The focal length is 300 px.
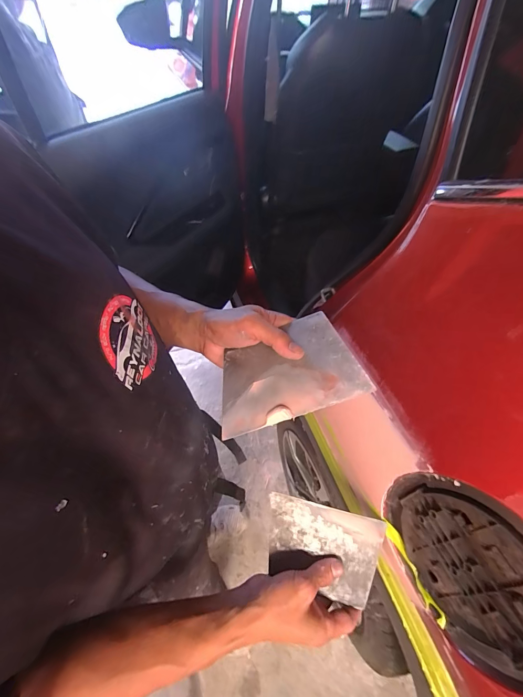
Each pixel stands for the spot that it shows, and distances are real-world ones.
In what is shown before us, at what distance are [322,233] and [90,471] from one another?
1.535m

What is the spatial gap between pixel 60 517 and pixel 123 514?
69 millimetres

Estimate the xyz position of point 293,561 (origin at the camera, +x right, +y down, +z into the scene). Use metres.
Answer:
(0.038, 0.258, 0.364)

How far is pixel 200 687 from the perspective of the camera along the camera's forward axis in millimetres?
908

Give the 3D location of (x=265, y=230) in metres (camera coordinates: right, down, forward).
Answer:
(0.021, -0.628, 1.600)

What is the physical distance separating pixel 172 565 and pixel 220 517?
2.659 ft

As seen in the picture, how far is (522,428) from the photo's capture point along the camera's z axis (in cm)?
61.3

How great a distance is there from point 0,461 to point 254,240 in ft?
5.289

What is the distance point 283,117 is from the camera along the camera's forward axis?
46.07 inches

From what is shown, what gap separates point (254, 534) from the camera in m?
1.189

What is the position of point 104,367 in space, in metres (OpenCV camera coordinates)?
(-0.119, 0.014, 0.229)

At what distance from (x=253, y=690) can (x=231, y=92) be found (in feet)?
5.955

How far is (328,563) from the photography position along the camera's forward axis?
358 millimetres

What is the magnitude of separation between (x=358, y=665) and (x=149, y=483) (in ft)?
3.872

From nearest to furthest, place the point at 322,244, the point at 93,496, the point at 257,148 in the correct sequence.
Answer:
the point at 93,496
the point at 257,148
the point at 322,244

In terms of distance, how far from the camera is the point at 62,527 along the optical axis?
0.195 m

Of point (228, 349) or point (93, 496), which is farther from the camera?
point (228, 349)

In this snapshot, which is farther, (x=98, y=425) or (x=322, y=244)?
(x=322, y=244)

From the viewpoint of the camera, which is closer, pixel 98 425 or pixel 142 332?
pixel 98 425

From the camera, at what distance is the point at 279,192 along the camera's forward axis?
1.442 meters

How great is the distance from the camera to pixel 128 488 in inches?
10.26

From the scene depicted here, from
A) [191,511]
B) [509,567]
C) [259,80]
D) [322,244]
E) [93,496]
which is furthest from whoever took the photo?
[322,244]

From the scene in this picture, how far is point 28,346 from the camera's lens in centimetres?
18.1
